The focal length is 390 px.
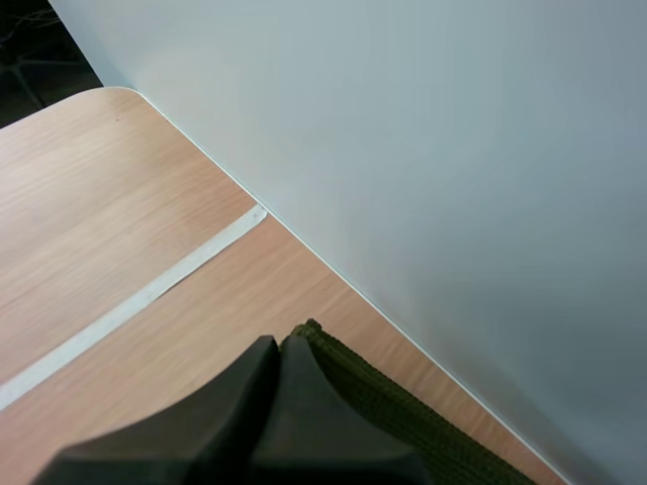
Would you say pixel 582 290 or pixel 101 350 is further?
pixel 101 350

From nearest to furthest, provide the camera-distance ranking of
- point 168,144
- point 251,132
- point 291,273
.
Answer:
point 251,132, point 291,273, point 168,144

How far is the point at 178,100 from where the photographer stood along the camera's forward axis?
0.24m

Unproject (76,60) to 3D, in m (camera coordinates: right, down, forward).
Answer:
(-1.044, -0.772, 1.609)

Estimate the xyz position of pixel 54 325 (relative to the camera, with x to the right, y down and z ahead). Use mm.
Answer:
(-143, 42, 202)

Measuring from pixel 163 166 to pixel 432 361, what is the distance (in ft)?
0.69

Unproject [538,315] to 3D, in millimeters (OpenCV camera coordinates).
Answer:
(55, 18, 102)

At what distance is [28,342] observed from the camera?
7.80 inches

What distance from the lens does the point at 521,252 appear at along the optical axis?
0.09 metres

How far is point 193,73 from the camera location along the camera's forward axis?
0.19 metres

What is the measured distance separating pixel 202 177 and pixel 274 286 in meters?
0.10

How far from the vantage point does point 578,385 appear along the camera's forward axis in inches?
4.29

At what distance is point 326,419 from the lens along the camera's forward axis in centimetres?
6.6

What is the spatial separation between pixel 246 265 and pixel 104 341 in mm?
79

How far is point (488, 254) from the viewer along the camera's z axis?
0.10 m

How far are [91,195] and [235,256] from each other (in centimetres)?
11.6

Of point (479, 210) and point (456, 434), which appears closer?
point (479, 210)

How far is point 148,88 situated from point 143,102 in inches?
1.20

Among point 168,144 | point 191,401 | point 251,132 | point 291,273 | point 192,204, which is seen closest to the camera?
point 191,401

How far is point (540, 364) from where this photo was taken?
0.12 metres

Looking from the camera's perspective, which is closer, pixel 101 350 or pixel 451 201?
pixel 451 201

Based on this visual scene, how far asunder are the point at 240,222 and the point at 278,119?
3.67 inches

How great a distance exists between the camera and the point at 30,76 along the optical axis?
1559 mm
